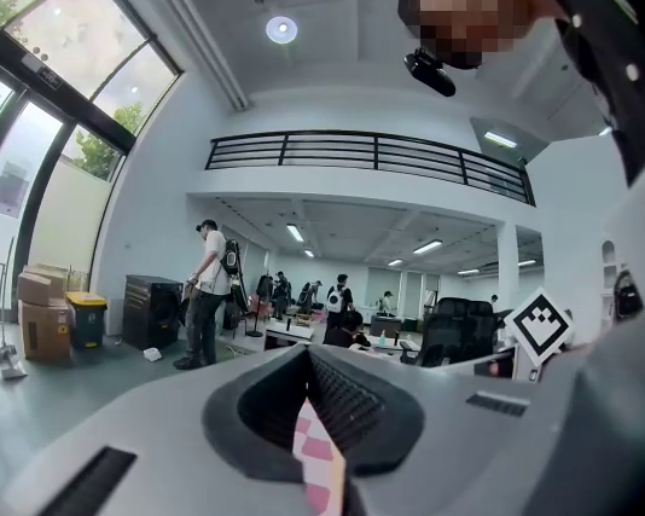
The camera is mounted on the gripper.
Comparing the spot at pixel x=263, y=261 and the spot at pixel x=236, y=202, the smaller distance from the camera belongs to the spot at pixel x=236, y=202.
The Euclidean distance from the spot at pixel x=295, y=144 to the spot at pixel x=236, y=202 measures 1.80 m.
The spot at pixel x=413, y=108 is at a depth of 2.77 m.
